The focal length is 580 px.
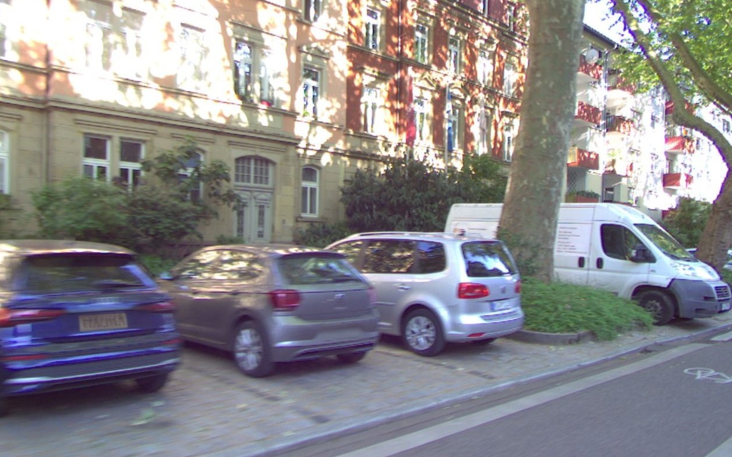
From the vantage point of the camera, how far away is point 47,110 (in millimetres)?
14781

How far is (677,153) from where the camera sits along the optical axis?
5180 centimetres

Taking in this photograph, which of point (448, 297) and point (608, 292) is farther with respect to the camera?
point (608, 292)

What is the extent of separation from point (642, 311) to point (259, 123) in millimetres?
12817

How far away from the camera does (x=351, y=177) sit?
76.1 feet

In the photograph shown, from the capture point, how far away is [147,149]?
16441 mm

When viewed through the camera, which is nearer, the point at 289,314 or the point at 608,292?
the point at 289,314

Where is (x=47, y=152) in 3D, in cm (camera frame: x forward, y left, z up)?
(1480, 858, 199)

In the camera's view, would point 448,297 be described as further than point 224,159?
No

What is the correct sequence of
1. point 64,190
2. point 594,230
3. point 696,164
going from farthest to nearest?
point 696,164, point 594,230, point 64,190

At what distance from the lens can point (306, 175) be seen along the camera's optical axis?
22.7 meters

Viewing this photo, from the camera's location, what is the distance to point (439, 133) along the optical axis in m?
27.4

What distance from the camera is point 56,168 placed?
14529mm

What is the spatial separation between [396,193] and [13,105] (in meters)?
12.6

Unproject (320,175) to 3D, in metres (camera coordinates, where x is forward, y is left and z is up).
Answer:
(22.52, 1.77, 1.98)

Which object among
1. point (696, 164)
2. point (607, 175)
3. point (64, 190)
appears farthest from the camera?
point (696, 164)

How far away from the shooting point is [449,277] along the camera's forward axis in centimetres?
785

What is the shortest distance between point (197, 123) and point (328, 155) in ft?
20.8

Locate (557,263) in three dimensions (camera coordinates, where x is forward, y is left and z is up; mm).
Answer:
(11684, -3607, -644)

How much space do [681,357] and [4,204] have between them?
42.2 feet

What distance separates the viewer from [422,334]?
8.02 m

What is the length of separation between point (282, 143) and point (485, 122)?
971cm

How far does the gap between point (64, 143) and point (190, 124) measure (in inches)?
153
